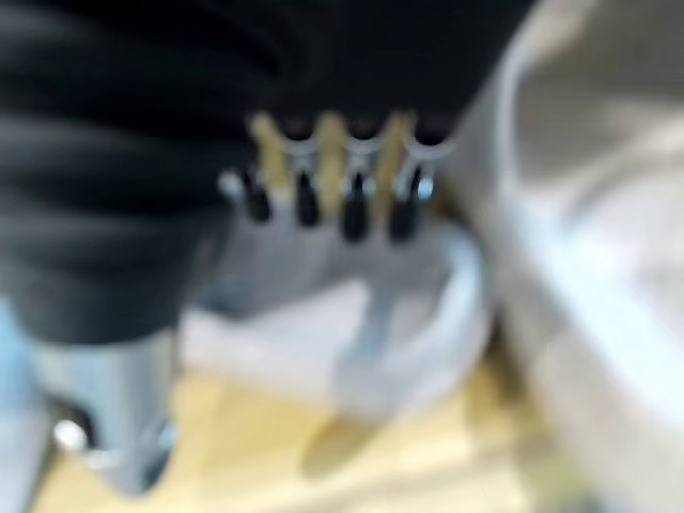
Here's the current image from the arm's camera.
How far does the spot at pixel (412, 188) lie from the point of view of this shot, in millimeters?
Looks like 121 millimeters.

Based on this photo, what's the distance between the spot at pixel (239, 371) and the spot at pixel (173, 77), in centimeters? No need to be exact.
Just about 15 centimeters.

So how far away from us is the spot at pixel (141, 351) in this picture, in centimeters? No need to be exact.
Estimated at 7 centimeters.

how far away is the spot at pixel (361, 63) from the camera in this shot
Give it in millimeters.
Around 62 millimeters.

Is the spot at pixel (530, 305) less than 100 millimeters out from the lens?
No.

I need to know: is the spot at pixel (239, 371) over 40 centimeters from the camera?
No.

